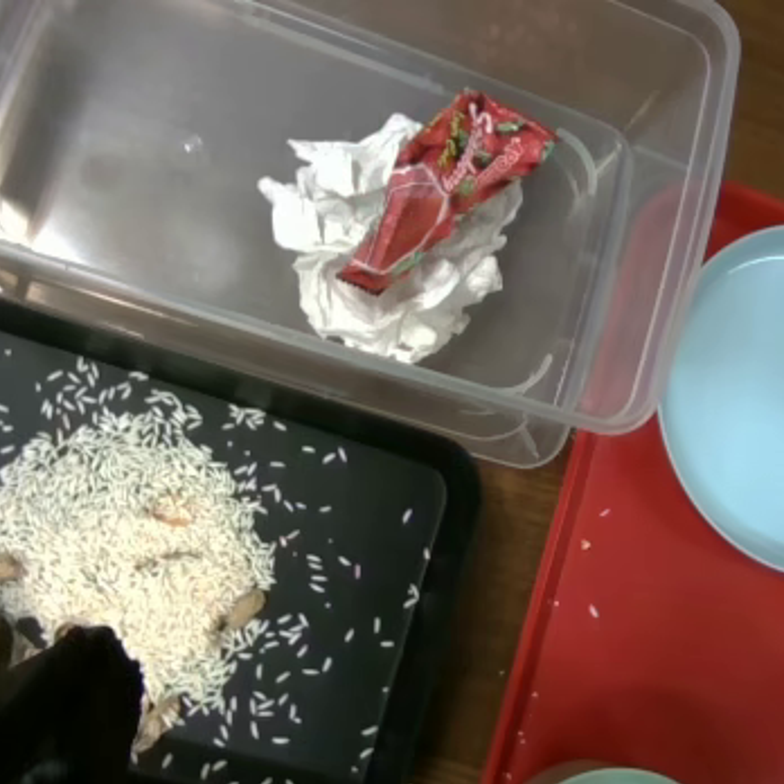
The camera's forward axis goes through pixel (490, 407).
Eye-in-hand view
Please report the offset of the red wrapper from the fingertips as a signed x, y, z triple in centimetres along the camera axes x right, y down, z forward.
(-0.2, -15.8, 25.1)

